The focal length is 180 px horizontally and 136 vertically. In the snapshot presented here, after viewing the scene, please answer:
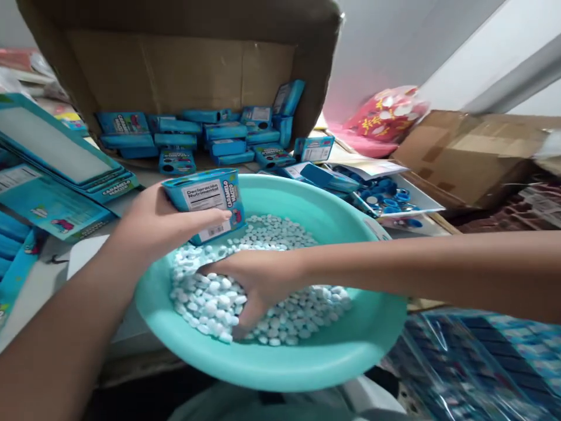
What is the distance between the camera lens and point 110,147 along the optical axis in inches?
11.65

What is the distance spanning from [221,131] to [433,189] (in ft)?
3.885

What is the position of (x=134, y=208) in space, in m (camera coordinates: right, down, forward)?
(-0.131, -0.002, 0.136)

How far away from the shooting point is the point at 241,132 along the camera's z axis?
1.368 ft

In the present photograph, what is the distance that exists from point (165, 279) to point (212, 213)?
0.133 metres

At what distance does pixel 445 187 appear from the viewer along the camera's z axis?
1.182 meters

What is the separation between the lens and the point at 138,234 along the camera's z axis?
0.119 m

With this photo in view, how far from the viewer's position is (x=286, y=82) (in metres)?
0.511

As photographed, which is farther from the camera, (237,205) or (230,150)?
(230,150)

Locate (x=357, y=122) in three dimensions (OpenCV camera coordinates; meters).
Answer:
(0.426, -0.694, 1.258)

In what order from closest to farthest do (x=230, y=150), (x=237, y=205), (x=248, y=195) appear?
1. (x=237, y=205)
2. (x=248, y=195)
3. (x=230, y=150)

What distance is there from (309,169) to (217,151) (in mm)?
216

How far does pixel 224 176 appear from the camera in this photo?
0.181 meters

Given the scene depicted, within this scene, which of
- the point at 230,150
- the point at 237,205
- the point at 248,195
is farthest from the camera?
the point at 230,150

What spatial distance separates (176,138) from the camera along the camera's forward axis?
1.248 ft

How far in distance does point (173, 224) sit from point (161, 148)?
1.272 feet

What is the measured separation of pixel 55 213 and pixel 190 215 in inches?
11.22

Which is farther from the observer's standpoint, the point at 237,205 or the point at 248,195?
the point at 248,195

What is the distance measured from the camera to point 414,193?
21.20 inches

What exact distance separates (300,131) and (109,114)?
0.461m

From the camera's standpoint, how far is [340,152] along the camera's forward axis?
2.201 feet

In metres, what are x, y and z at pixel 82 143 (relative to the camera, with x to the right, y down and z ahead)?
(-0.365, -0.169, 0.252)
